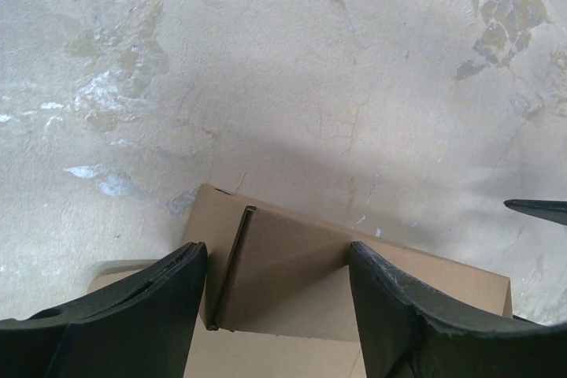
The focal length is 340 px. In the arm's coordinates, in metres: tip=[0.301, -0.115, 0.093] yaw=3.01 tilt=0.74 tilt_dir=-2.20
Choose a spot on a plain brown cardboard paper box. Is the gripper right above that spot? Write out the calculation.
Plain brown cardboard paper box: at (278, 293)
Where the gripper would land: (276, 249)
Gap right in the picture ≈ -0.003 m
Gap up in the picture ≈ -0.014 m
Picture right, in the arm's axes = (cos(yaw), sin(yaw)) = (cos(3.01), sin(3.01)) = (-0.991, 0.131)
Picture up, in the arm's axes = (-sin(yaw), cos(yaw)) = (-0.131, -0.991)
Move = gap right * picture right + gap up * picture up = -0.003 * (-0.991, 0.131) + (-0.014) * (-0.131, -0.991) = (0.005, 0.013) m
Target = tip + move = (0.301, -0.115) + (0.005, 0.013) = (0.306, -0.102) m
Length of the move = sqrt(0.005^2 + 0.013^2) = 0.014 m
Lined up (within 0.02 m)? 0.014 < 0.02, so yes
